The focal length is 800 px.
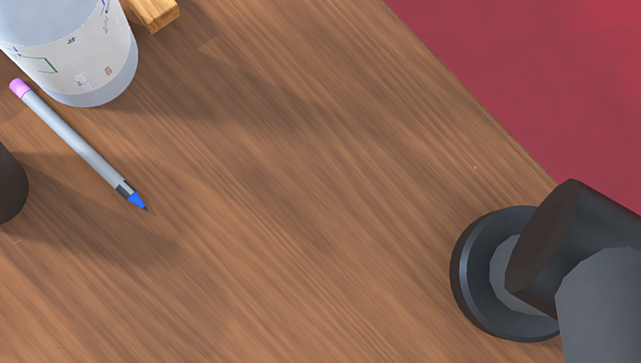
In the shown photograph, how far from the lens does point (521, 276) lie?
0.43m

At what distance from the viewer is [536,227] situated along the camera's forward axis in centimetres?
45.2

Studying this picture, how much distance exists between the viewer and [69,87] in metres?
0.51

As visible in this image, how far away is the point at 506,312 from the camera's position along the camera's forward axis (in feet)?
1.79

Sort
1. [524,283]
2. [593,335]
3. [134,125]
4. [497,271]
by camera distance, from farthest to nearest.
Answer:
[134,125] → [497,271] → [524,283] → [593,335]

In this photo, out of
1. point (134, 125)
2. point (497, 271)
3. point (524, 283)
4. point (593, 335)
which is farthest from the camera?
point (134, 125)

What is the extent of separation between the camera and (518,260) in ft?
1.48

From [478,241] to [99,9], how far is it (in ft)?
0.95

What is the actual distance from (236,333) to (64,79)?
8.21 inches

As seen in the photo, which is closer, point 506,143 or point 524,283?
point 524,283

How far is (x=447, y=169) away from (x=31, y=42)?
30.8cm

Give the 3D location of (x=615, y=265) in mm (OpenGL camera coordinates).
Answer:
(143, -41, -386)

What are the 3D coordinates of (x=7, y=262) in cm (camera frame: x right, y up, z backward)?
(-21.7, -5.6, -55.2)

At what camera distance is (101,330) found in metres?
0.55

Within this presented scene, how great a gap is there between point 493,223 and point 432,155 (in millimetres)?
72

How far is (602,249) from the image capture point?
402 mm

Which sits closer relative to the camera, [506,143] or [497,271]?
[497,271]

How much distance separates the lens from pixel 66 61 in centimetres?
46.0

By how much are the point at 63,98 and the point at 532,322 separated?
35.7 cm

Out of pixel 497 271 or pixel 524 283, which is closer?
pixel 524 283

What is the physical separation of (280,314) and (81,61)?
22.2cm

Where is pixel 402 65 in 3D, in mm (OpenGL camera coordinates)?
(62, 87, -598)

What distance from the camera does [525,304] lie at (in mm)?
503
